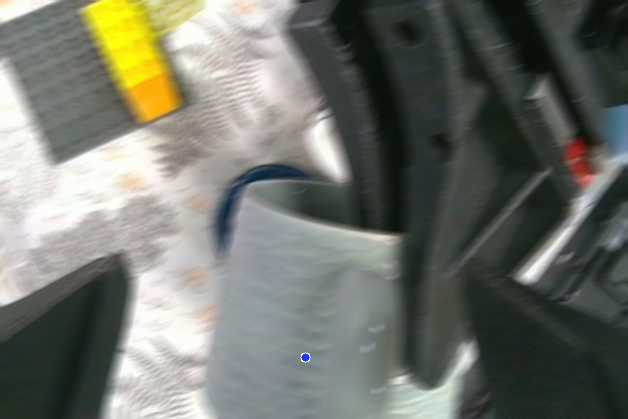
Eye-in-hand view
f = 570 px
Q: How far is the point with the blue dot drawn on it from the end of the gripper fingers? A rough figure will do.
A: 5 centimeters
